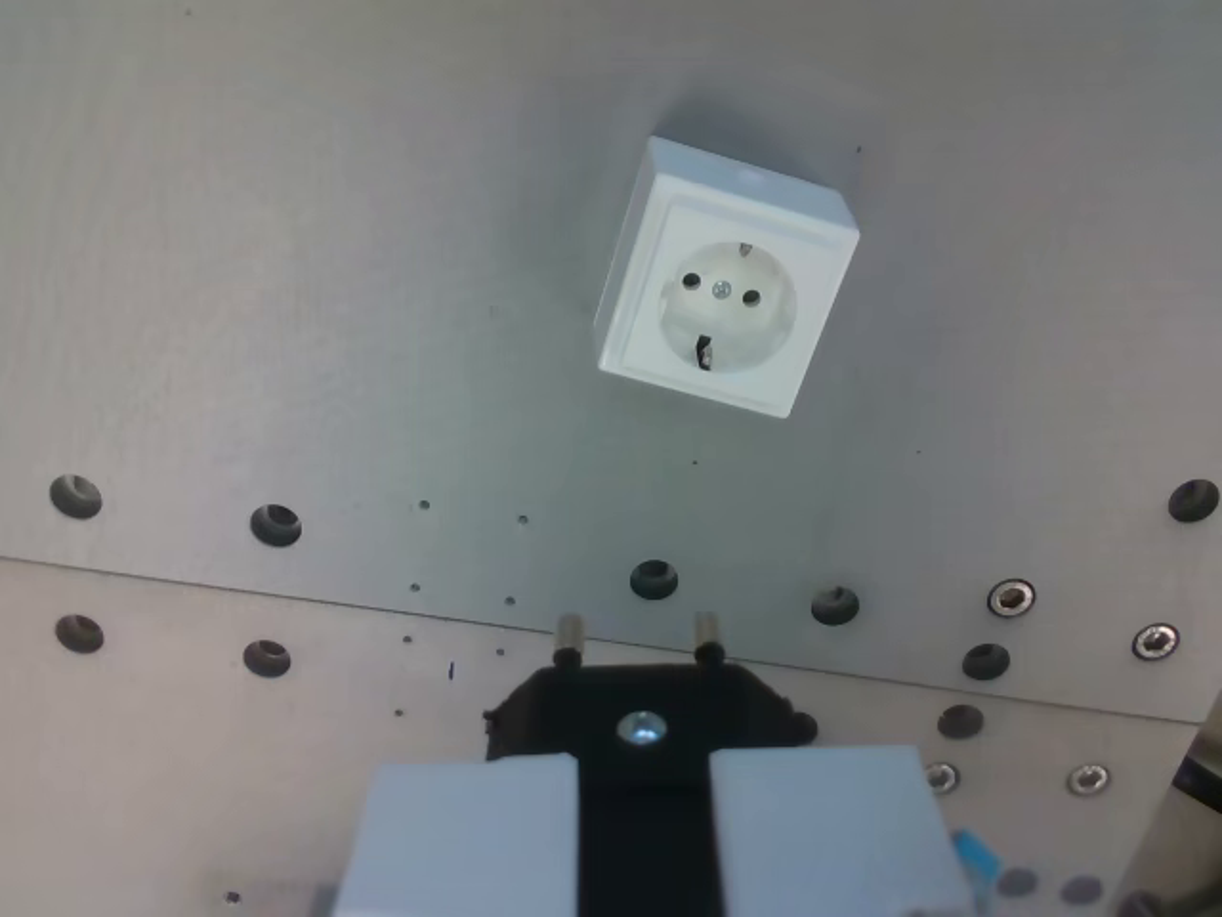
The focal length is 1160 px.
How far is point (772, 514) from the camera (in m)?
0.421
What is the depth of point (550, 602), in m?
0.439
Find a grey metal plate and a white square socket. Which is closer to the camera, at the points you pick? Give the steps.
Grey metal plate: pixel (308, 230), depth ≈ 37.4 cm
White square socket: pixel (732, 258), depth ≈ 33.6 cm
Depths: 33.6 < 37.4
Closer: white square socket
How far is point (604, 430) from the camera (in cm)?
40.5
